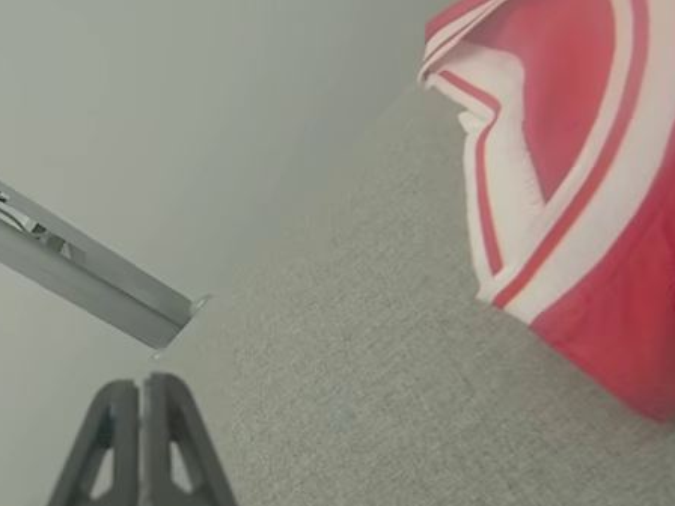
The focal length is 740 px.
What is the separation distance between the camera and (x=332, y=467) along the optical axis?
0.866 feet

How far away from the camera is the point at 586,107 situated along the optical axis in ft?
0.699

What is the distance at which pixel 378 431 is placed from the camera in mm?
259

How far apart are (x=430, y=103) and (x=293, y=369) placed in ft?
0.458

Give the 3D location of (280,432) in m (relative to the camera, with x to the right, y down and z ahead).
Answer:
(-0.022, 0.071, 0.298)

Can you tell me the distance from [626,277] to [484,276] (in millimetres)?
33

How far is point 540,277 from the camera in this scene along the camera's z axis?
20.3 cm

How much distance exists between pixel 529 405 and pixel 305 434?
0.091m

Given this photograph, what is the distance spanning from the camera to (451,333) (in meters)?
0.263

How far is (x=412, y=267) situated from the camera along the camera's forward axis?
0.298 m

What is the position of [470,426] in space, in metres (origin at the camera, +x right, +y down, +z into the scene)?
(0.037, 0.051, 0.234)

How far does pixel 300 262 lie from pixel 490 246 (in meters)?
0.166

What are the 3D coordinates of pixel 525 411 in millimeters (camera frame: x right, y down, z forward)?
(49, 44, 224)

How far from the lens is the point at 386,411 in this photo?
0.856ft

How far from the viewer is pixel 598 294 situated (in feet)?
0.643

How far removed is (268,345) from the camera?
0.345m

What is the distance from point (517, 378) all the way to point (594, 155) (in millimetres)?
66
